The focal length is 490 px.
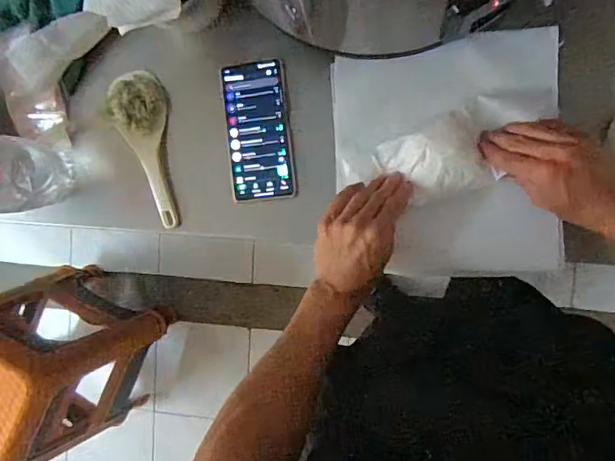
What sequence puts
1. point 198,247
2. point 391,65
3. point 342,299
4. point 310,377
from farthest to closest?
point 198,247
point 391,65
point 342,299
point 310,377

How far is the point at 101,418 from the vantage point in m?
1.291

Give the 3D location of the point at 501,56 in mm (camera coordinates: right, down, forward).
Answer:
(214, -192, 540)

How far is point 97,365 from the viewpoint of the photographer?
4.126 feet

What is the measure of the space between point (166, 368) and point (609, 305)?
4.206 ft

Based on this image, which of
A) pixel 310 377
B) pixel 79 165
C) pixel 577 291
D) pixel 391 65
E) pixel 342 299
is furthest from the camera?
pixel 577 291

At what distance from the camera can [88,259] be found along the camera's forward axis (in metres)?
1.546

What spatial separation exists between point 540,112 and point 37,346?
1.123 metres

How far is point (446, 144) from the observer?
0.523 m

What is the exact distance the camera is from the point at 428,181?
540 millimetres

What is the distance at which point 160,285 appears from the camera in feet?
4.621

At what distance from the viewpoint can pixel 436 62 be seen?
1.795 ft

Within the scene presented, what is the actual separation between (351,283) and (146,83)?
34.5cm

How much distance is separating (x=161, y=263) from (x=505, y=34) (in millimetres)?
1197

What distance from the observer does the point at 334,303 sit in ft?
1.664

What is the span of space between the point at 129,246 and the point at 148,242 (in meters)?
0.069

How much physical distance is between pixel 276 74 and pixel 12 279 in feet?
5.452

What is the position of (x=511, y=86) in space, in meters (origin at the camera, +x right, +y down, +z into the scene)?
(0.226, -0.160, 0.541)

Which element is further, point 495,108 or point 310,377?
point 495,108

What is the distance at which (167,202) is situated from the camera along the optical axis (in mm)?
611

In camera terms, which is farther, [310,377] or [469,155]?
[469,155]

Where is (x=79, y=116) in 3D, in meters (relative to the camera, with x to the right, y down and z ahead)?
(-0.296, -0.149, 0.639)

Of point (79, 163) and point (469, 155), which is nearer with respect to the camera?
point (469, 155)
